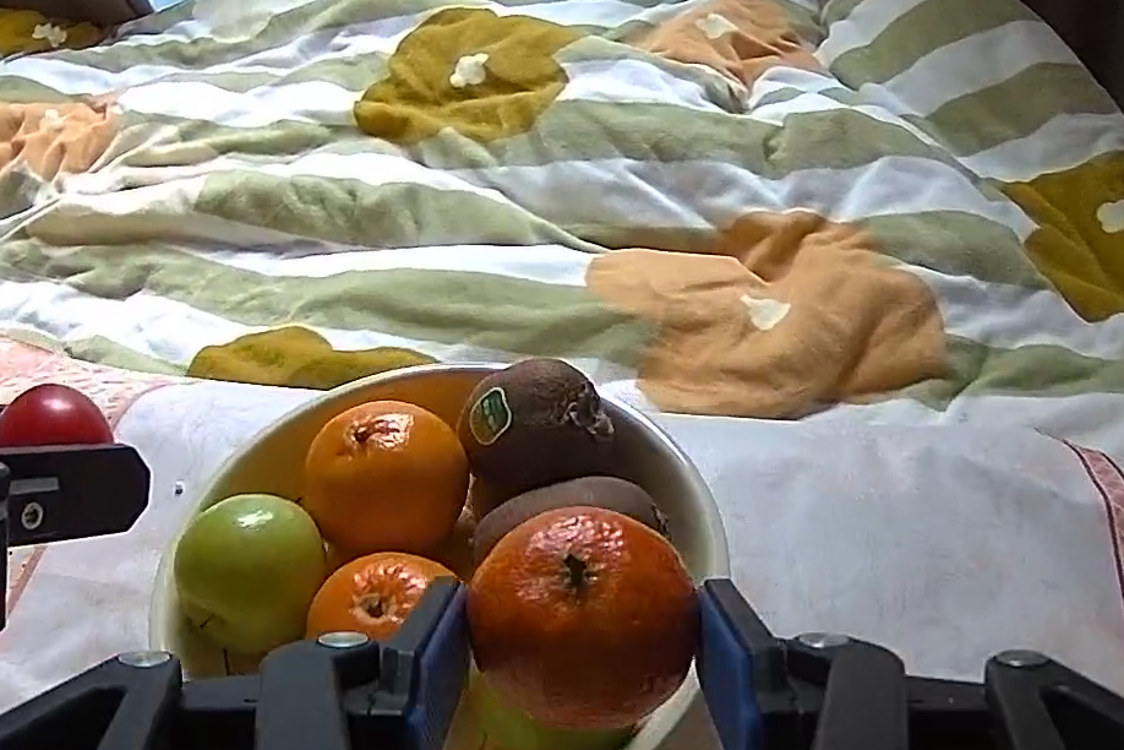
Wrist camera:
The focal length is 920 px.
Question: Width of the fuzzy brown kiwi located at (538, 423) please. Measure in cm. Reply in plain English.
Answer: Looks like 5.3 centimeters.

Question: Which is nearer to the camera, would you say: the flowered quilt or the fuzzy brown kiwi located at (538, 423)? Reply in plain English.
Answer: The fuzzy brown kiwi is nearer the lens.

